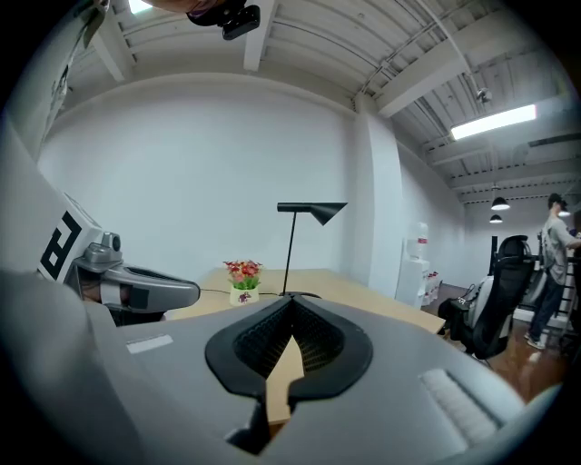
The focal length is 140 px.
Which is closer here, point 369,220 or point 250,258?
point 250,258

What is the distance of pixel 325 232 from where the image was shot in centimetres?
123.5

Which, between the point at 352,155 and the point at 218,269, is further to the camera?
the point at 352,155

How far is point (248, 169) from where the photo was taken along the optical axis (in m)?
1.03

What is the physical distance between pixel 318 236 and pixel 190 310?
1049mm

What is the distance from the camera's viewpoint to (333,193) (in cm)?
127.1

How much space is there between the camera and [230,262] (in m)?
0.55

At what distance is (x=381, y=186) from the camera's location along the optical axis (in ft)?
3.83

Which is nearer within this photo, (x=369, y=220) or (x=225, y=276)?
(x=225, y=276)

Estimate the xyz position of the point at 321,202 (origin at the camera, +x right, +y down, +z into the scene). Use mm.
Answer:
(272, -265, 1230)

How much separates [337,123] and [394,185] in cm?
96.0

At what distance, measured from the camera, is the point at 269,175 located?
108.2 centimetres

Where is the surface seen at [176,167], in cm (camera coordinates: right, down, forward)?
(-92.0, -50.4, 84.2)

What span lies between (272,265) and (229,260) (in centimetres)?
34.4

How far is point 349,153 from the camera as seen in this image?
4.405ft

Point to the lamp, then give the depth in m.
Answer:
[313,208], 0.572 m

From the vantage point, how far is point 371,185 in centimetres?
116.6

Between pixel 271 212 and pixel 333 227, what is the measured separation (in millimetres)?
593
